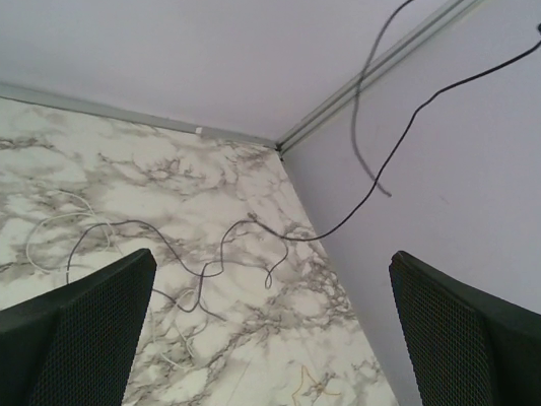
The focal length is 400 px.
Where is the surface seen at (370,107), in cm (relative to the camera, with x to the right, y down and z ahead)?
(22.9, -21.8, 90.1)

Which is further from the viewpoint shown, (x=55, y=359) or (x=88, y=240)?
(x=88, y=240)

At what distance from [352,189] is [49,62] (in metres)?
0.65

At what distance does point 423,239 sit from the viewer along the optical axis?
2.723ft

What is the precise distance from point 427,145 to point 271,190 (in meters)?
0.34

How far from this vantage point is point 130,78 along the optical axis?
62.5 cm

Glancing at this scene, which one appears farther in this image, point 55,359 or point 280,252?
point 280,252

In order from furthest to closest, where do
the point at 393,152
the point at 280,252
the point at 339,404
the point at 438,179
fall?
1. the point at 393,152
2. the point at 438,179
3. the point at 280,252
4. the point at 339,404

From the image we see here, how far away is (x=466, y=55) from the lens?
2.566ft

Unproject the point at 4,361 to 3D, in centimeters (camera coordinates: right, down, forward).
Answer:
(-4.6, 2.8, 6.9)

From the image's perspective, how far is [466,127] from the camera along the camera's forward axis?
2.560ft

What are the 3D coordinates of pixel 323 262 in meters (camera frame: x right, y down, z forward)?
(0.113, 0.127, 0.851)

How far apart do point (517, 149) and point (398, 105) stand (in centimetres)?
25.3

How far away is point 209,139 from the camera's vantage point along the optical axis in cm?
78.4

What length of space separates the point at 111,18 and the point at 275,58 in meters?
0.30

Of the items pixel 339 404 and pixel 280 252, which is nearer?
pixel 339 404

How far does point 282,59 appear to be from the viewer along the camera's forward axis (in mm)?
742

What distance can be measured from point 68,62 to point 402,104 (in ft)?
2.11

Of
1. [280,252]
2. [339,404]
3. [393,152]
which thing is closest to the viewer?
[339,404]

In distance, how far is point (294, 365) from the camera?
625 mm

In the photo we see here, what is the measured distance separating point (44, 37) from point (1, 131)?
0.431 feet

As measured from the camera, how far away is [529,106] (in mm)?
715

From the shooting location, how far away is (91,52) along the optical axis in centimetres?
55.2
